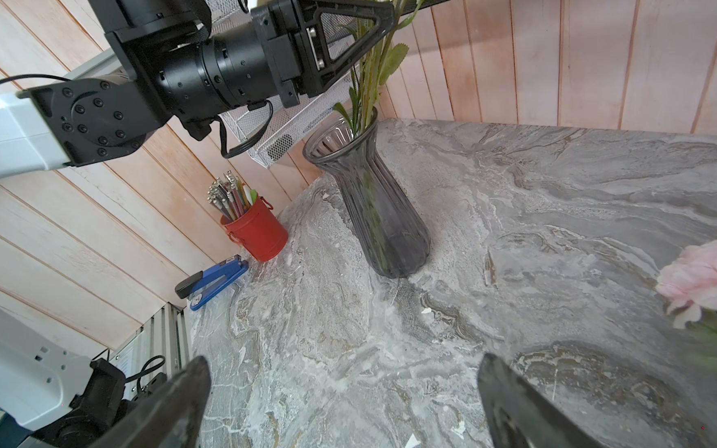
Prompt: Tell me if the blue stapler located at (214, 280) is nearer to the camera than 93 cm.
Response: Yes

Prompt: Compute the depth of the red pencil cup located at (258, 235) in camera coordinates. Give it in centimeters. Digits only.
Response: 56.3

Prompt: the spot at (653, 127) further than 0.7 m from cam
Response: No

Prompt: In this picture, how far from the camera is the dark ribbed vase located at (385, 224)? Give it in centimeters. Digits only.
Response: 34.9

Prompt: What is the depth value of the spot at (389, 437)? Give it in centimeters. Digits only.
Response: 29.0

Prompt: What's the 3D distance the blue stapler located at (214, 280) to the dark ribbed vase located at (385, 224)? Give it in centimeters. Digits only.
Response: 44.2

